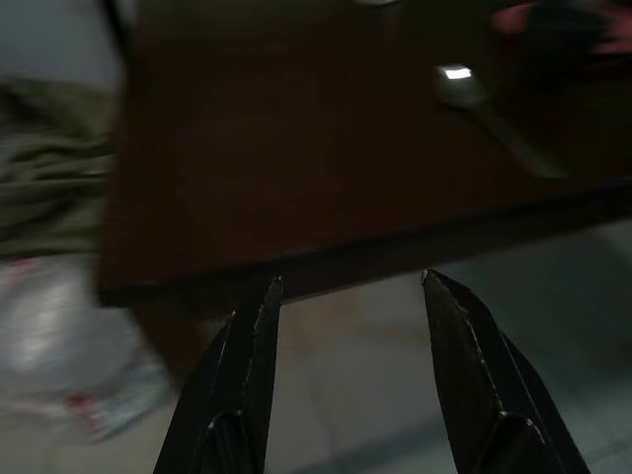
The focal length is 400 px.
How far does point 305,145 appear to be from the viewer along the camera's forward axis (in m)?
0.34

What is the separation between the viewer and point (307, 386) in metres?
0.88

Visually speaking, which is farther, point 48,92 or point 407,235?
point 48,92

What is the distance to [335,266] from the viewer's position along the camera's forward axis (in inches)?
10.70

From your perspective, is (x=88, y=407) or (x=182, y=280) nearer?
(x=182, y=280)

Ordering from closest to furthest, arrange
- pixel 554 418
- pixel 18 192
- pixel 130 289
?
1. pixel 554 418
2. pixel 130 289
3. pixel 18 192

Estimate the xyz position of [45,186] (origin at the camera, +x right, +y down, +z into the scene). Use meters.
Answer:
(-0.510, -0.090, 0.746)

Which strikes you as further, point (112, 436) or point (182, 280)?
point (112, 436)

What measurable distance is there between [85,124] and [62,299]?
15.58 inches

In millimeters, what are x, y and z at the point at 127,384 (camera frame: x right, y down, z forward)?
(-388, 302, 808)

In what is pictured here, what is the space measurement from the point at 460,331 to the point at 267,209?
0.707ft

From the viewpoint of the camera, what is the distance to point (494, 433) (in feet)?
0.23

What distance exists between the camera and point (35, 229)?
791 mm

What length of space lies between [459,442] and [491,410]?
0.02 meters

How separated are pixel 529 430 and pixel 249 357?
4.9 cm

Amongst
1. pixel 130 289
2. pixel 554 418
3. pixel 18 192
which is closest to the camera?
pixel 554 418

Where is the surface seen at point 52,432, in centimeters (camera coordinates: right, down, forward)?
(-54.4, 40.1, 81.7)

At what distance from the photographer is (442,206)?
0.939 ft

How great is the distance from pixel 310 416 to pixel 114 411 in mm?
396

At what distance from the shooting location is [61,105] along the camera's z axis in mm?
891

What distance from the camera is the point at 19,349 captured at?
67.5cm

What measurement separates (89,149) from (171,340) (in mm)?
692

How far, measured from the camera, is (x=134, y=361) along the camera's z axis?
77.5 cm
